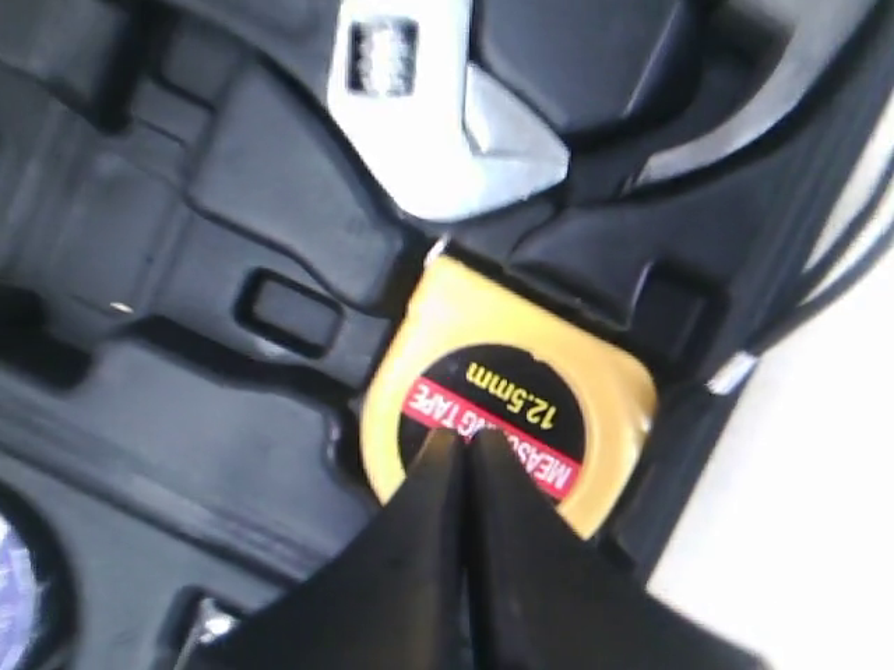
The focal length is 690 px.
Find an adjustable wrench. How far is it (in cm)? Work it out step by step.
Pixel: (419, 112)
Opposite edges: (356, 152), (482, 71)
Size in pixels = sqrt((482 - 356)**2 + (152 - 71)**2) = 150 px
Actual size ~ 3.1 cm
Distance from the camera = focal length * actual size / size in pixels = 690 * 3.1 / 150 = 14.3 cm
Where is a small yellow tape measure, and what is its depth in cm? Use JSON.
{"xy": [531, 391], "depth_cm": 14.3}
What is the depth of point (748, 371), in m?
0.146
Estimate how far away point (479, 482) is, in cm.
9.6
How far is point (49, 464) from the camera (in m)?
0.152
